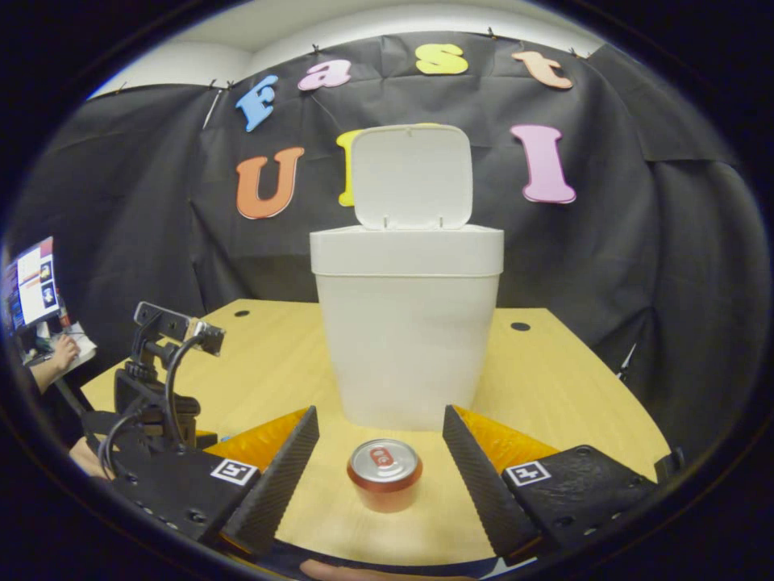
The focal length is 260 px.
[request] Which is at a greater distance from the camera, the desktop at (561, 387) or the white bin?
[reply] The desktop.
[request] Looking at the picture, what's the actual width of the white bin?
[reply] 18 cm.
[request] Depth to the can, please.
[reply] 16 cm.
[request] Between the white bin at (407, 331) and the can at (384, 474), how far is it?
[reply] 16 cm.
